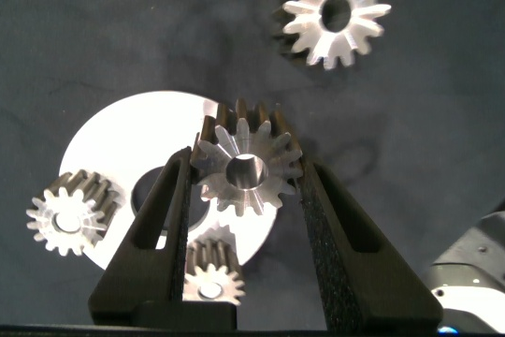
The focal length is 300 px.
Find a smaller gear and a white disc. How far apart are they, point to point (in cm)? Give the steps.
Smaller gear: pixel (76, 205), depth ≈ 16.2 cm
White disc: pixel (126, 141), depth ≈ 18.0 cm
Offset in the image plane ≈ 4.2 cm
Depth offset = 18.0 - 16.2 = 1.8 cm
Straight-line distance = √(offset in the image plane² + depth offset²) = √(4.2² + 1.8²) = 4.6 cm
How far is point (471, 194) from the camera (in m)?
0.222
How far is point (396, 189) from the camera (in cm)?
21.5
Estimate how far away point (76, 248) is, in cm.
16.9
